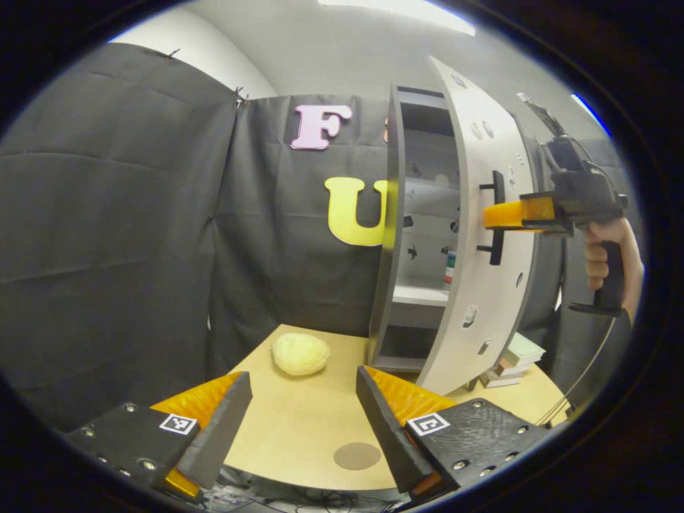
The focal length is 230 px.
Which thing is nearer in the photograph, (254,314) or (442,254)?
(442,254)

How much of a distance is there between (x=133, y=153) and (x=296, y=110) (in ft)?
2.747

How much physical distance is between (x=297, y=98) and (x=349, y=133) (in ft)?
1.355

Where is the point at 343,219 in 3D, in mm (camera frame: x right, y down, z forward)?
(7, -169, 915)

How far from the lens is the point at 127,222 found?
45.2 cm

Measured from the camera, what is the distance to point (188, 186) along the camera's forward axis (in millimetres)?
698

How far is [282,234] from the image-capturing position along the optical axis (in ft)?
3.057

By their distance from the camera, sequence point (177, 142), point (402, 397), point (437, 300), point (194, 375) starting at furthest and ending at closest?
point (194, 375)
point (177, 142)
point (437, 300)
point (402, 397)

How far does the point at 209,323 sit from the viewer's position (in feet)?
2.930

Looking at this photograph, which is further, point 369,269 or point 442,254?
point 369,269

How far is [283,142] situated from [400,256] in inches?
31.08

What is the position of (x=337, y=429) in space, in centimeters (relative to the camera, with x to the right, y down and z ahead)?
(1.4, 47.4, 40.2)

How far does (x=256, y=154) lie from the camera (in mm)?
937

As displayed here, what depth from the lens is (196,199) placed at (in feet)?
2.460

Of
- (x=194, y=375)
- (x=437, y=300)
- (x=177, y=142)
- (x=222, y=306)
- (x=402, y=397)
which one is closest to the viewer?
(x=402, y=397)

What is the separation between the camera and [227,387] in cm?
10.6

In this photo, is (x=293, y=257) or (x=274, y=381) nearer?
(x=274, y=381)

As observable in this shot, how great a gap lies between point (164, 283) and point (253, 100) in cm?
116.9

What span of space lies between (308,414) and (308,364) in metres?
0.175

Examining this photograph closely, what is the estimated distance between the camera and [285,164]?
934 millimetres

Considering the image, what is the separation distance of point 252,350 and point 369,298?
25.38 inches

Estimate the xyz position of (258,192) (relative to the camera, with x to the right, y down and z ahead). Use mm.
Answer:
(-359, -329, 921)

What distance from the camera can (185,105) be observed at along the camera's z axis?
0.558 m
